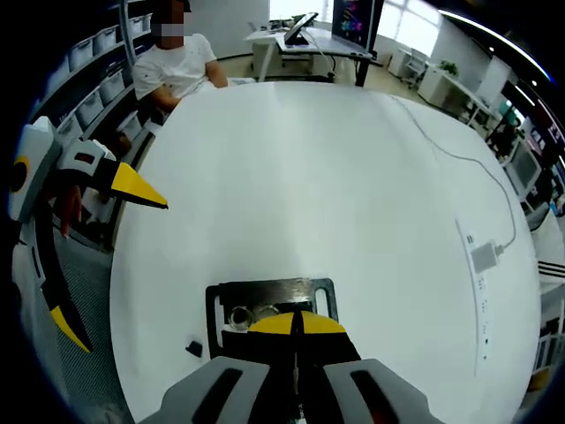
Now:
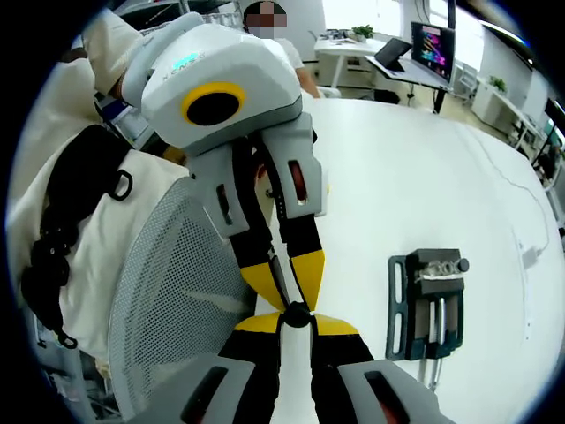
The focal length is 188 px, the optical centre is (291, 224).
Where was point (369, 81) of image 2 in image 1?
[306, 69]
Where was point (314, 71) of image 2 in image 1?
[250, 63]
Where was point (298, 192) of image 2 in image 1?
moved
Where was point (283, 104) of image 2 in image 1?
moved
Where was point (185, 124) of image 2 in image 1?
moved
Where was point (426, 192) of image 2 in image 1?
[290, 183]
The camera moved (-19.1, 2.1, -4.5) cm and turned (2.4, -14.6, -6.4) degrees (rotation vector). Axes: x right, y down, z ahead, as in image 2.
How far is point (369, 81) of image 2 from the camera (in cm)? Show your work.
Match in image 1: (306, 69)
Lens distortion: too large to triangulate
Estimated depth ≈ 213.9 cm
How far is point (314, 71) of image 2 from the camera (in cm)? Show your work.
Match in image 1: (250, 63)
Lens distortion: too large to triangulate
Estimated depth ≈ 256.2 cm
